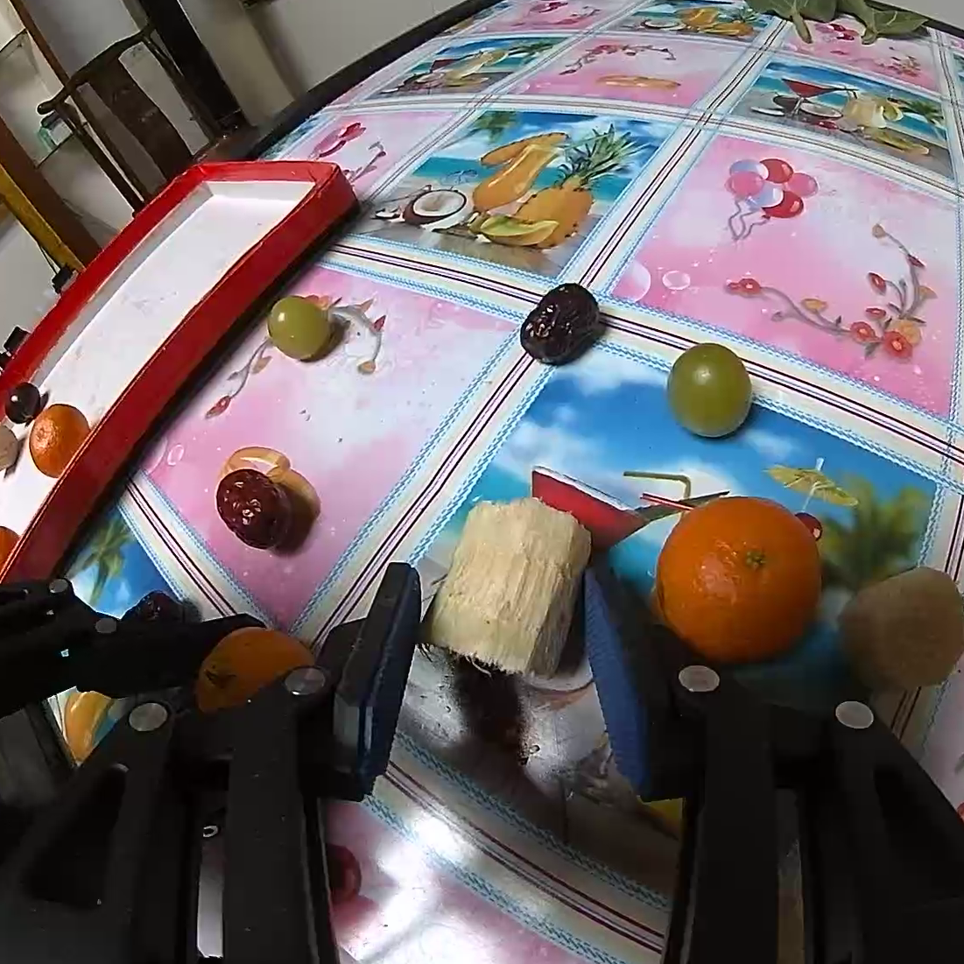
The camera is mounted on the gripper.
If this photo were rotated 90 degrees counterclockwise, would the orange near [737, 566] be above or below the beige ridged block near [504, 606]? Above.
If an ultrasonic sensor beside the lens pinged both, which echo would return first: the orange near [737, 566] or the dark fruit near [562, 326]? The orange.
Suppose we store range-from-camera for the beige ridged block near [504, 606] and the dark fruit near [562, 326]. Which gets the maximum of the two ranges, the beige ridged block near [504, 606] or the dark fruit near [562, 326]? The dark fruit.
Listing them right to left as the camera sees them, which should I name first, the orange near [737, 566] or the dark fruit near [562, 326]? The orange.
